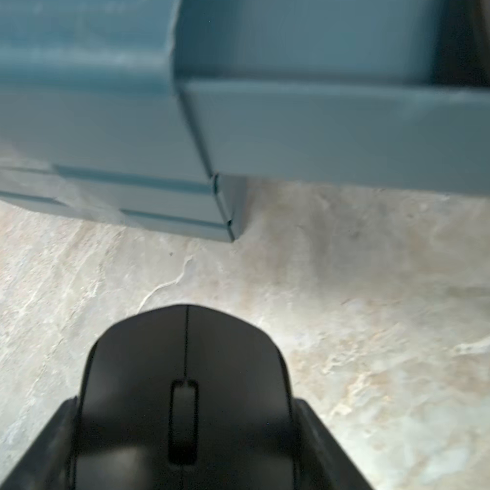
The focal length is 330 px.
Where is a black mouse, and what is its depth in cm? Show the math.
Location: (183, 452)
Edge pixels: (78, 414), (292, 414)
Size in the image = 292 - 78 = 214 px
Real size ≈ 5.1 cm
Distance = focal length · real size / size in the image = 330 · 5.1 / 214 = 7.9 cm
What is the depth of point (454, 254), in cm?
25.3
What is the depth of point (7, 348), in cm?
31.4
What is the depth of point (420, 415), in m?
0.238
